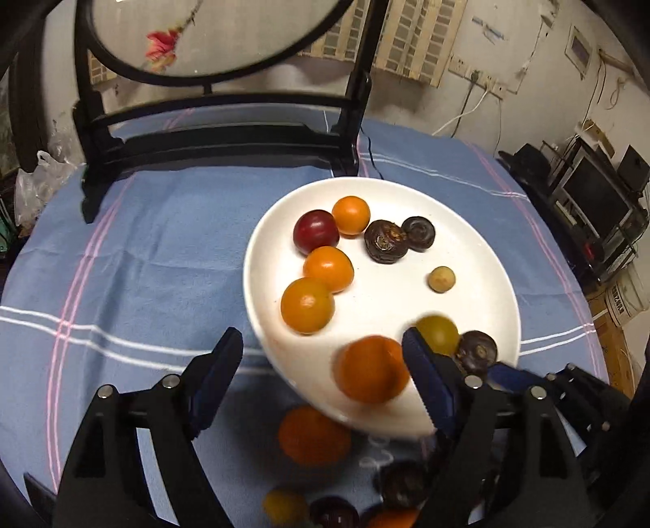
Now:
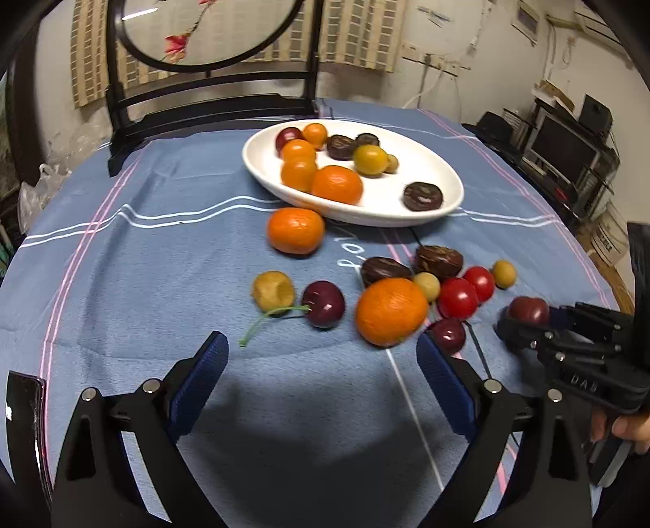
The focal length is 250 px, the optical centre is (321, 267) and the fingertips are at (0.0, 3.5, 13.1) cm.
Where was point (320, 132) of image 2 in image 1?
[359, 214]
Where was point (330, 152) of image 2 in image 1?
[369, 251]
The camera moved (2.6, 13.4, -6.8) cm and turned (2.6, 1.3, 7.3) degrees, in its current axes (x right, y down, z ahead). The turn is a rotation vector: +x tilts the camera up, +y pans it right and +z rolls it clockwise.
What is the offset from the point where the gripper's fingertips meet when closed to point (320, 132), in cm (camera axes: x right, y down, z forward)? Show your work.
Same point in image 1: (359, 214)
Lens distortion: too large to triangulate
Estimated depth ≈ 29.1 cm
Right of the camera ≈ -0.1 cm
Down from the camera ≈ -17.6 cm
From the fingertips = (right, down, depth) − fingertips = (-0.1, -17.6, 29.1) − (0.0, 3.5, 13.1) = (-0.1, -21.1, 16.0) cm
Between the fingers? no
